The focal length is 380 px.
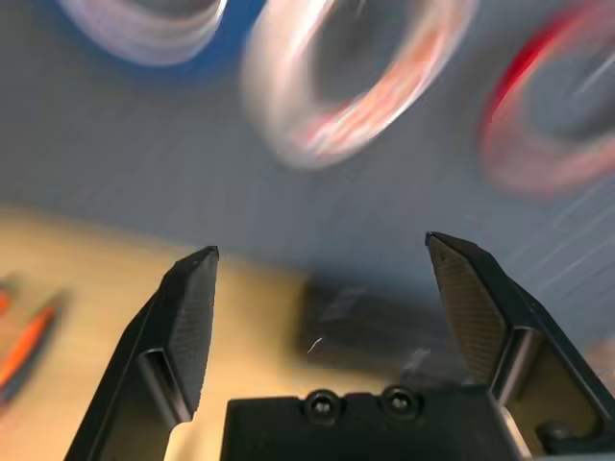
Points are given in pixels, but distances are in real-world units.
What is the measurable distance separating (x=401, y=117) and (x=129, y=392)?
237 mm

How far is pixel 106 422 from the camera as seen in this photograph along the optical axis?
0.207ft

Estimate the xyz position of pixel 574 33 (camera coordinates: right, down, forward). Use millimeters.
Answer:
(151, -110, 208)

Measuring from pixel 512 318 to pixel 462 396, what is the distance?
2.4 cm

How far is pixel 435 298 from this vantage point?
1.193 feet

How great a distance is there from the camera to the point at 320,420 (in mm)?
61

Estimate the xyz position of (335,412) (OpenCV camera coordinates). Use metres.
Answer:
(0.006, 0.030, 0.062)

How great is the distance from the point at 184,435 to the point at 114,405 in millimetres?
227

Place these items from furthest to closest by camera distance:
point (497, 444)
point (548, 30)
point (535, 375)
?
point (548, 30)
point (535, 375)
point (497, 444)

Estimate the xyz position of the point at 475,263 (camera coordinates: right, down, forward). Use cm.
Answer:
(4.4, 0.9, 9.6)

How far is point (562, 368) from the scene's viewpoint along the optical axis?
2.70 inches

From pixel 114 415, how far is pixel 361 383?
0.301 m

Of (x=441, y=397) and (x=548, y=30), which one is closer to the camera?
(x=441, y=397)

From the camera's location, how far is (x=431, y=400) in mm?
63

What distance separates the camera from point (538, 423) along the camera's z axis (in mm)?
75

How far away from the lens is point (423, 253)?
1.125ft

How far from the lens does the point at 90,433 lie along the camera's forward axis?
0.204ft

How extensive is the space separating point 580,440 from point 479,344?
3.0 centimetres

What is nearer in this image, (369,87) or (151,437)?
(151,437)

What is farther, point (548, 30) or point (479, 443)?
point (548, 30)

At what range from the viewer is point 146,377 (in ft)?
0.251

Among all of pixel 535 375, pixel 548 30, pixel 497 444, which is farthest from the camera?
pixel 548 30
